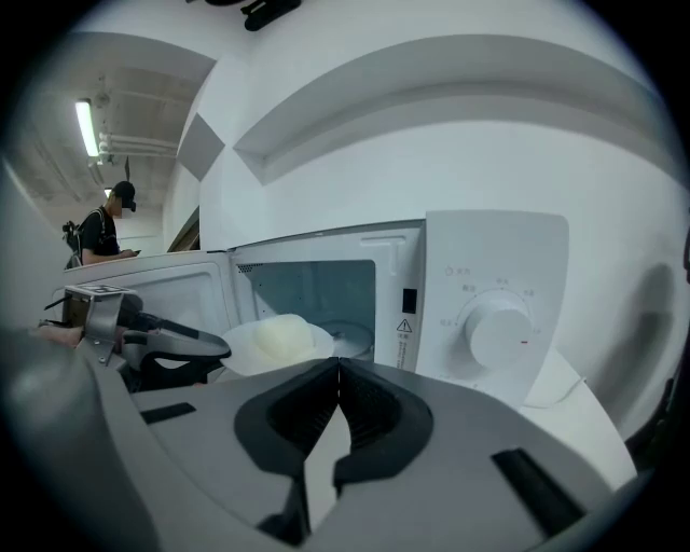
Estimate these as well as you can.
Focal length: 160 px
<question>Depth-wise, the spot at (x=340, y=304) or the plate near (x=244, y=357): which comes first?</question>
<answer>plate near (x=244, y=357)</answer>
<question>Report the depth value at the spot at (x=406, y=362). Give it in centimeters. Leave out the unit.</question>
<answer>14.2</answer>
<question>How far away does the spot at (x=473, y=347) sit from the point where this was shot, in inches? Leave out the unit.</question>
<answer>3.0</answer>
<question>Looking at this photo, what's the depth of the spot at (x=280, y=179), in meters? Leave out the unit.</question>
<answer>0.591</answer>
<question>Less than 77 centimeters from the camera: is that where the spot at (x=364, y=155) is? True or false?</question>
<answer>true</answer>
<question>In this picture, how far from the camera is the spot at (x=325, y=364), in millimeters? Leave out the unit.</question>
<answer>94</answer>
